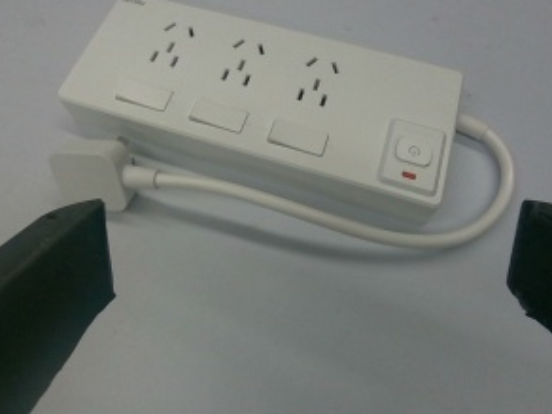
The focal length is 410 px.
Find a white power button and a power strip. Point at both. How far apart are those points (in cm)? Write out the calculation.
White power button: at (413, 152), depth: about 20.2 cm
Power strip: at (322, 114), depth: about 21.6 cm
Offset in the image plane: about 4.8 cm
Depth offset = 21.6 - 20.2 = 1.4 cm
Straight-line distance = sqrt(offset in the image plane^2 + depth offset^2) = sqrt(4.8^2 + 1.4^2) = 5.0 cm
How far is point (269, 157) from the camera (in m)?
0.206
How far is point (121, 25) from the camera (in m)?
0.243
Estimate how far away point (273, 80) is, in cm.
22.5
